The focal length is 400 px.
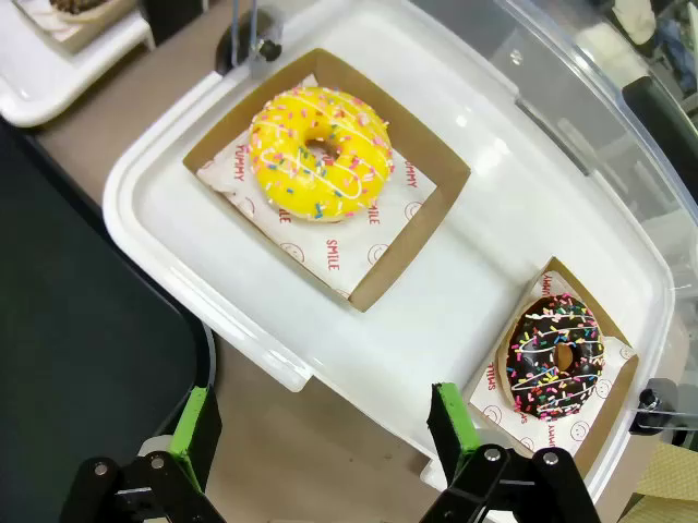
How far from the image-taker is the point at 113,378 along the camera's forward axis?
215 millimetres

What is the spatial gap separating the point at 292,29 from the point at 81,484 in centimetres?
30.6

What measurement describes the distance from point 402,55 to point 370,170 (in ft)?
0.48

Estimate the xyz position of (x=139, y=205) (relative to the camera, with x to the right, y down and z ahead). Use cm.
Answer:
(-13.3, -4.1, 22.3)

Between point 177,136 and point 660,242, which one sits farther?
point 660,242

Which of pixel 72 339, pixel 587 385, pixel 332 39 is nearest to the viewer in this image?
pixel 72 339

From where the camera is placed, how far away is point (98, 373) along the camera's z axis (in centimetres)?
21.3

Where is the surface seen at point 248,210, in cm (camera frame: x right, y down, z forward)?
(-6.4, -3.7, 24.3)

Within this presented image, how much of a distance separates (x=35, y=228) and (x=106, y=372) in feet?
0.38

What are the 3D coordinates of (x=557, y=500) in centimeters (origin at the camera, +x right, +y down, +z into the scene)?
(4.7, 5.2, 7.0)

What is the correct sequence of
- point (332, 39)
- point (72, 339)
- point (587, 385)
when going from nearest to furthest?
point (72, 339) < point (587, 385) < point (332, 39)

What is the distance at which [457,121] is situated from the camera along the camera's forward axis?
0.998 feet

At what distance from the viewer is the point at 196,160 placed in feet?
0.77

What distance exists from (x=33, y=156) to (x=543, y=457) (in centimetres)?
34.4

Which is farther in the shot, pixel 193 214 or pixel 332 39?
pixel 332 39

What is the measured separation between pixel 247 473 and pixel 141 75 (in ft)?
0.99

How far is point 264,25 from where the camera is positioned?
22.3cm

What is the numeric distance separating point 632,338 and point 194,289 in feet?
1.24

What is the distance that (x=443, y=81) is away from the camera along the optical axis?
30.9cm

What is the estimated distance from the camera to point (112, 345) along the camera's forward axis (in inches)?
8.61

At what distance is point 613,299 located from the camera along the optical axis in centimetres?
31.2

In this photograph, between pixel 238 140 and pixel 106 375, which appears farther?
pixel 238 140

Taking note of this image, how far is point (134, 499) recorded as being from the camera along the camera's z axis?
0.250 ft
